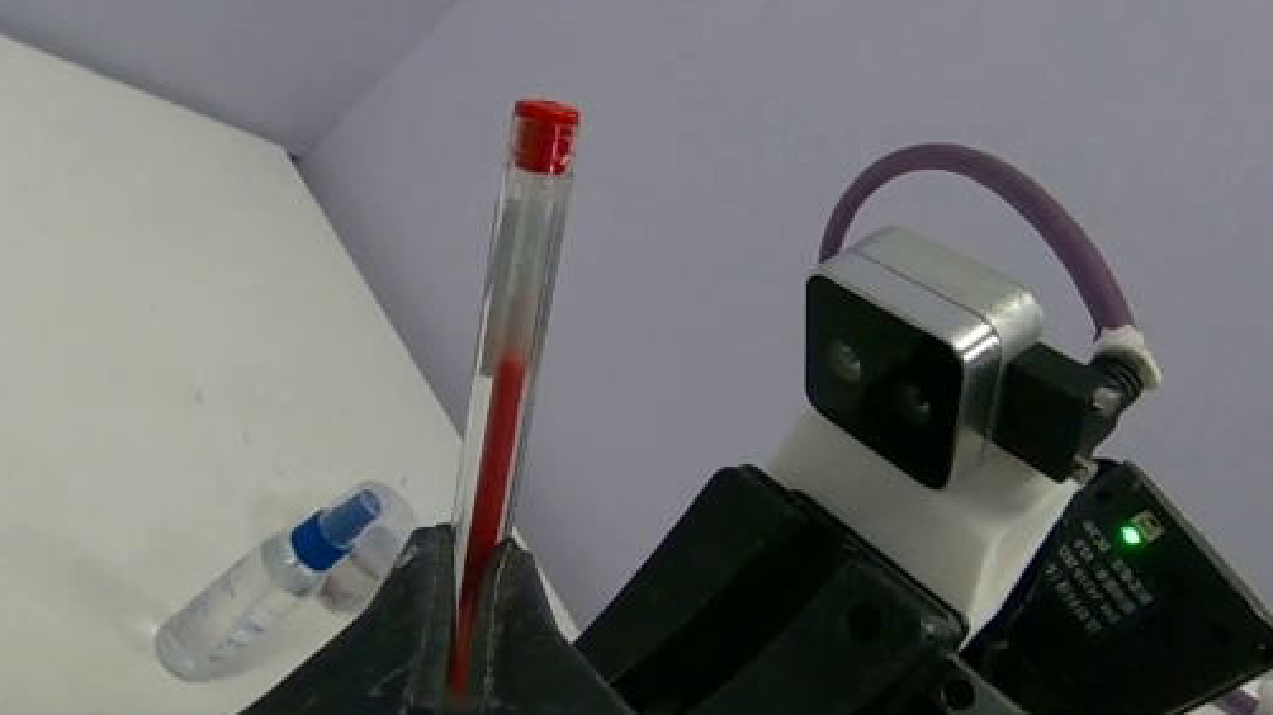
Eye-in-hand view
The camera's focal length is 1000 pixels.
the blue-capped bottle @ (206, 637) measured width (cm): 3.1
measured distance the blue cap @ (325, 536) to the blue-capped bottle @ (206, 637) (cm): 7.7
